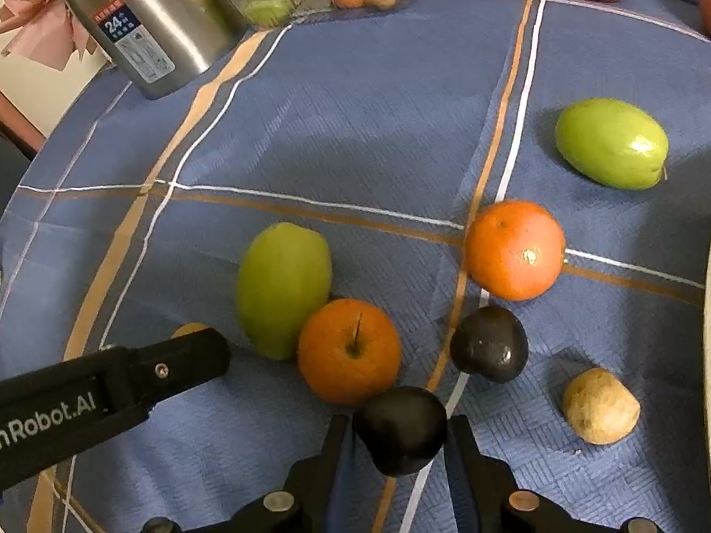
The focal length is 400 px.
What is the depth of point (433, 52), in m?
0.202
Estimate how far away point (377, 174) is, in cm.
17.8
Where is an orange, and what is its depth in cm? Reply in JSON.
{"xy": [513, 243], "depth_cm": 12.3}
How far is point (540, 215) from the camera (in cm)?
12.4
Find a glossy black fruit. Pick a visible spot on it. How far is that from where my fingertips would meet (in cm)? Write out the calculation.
Where the fingertips would meet: at (398, 434), depth: about 12.9 cm
Glossy black fruit: at (402, 424), depth: about 11.2 cm
Forward = object depth - fingertip depth = 11.2 - 12.9 = -1.7 cm
Right of the fingertips: about 0.1 cm
Down from the fingertips: about -0.8 cm
Total distance = sqrt(forward^2 + right^2 + down^2) = sqrt((-1.7)^2 + 0.1^2 + (-0.8)^2) = 1.9 cm
